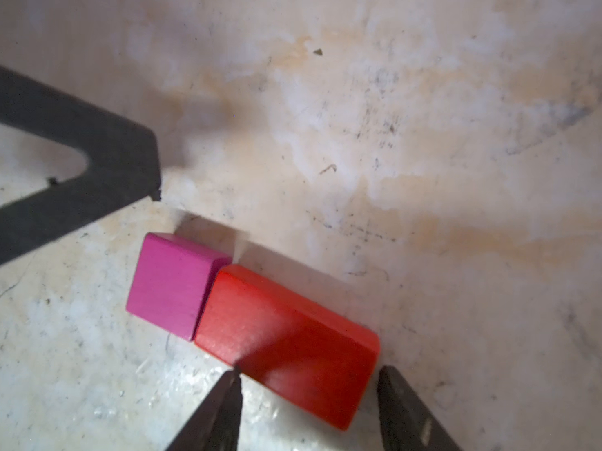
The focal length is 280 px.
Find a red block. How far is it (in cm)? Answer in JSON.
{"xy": [293, 345], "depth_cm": 9.2}
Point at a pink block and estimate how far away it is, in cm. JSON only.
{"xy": [179, 266], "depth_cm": 10.2}
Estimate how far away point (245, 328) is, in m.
0.096
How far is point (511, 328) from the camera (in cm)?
9.2
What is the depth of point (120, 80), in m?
0.129
